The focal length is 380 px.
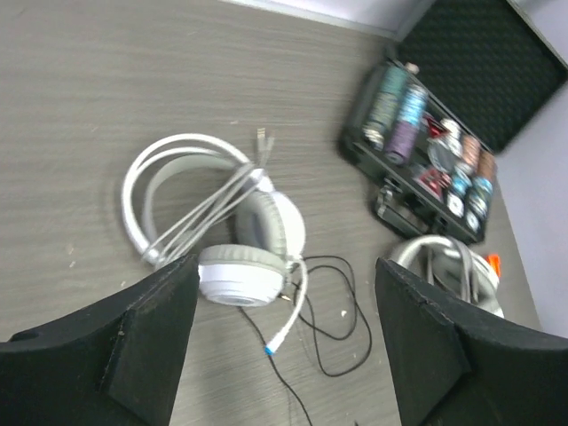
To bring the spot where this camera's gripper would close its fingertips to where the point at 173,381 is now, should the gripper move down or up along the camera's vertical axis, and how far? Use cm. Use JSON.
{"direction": "down", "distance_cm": 3.3}

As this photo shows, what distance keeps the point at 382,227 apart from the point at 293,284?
0.686 ft

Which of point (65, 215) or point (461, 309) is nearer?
point (461, 309)

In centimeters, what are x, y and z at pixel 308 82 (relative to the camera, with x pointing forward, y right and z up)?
(65.1, 4.2, 22.1)

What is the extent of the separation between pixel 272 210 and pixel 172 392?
1.076ft

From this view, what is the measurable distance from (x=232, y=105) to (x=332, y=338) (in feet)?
1.210

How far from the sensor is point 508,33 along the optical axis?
2.273 ft

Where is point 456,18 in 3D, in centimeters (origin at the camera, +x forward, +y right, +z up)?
(67.9, 31.1, 35.0)

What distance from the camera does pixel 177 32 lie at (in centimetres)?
55.1

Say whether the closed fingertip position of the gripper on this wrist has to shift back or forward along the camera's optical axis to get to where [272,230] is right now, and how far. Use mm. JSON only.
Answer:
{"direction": "forward", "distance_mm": 281}

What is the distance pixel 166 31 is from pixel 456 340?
582 millimetres

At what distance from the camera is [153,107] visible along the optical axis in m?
0.503

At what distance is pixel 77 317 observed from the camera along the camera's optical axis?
85 millimetres

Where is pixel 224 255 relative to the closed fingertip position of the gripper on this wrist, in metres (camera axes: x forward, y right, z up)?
(0.261, -0.064, -0.026)

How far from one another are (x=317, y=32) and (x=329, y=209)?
33.5cm

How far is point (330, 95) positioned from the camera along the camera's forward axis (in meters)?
0.669

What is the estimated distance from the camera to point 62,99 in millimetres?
451

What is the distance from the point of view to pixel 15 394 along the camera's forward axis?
2.14 inches

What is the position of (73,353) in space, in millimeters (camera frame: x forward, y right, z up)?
(63, -35, -23)

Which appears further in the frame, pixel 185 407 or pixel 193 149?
pixel 193 149

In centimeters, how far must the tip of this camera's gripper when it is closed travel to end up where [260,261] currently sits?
26.6

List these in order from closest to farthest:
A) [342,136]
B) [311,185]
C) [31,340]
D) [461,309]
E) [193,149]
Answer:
[31,340], [461,309], [193,149], [311,185], [342,136]

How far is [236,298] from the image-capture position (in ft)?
1.405

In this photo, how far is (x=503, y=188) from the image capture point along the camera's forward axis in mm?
882

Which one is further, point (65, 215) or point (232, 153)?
point (232, 153)

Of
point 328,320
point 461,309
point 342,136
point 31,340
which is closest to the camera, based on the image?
point 31,340
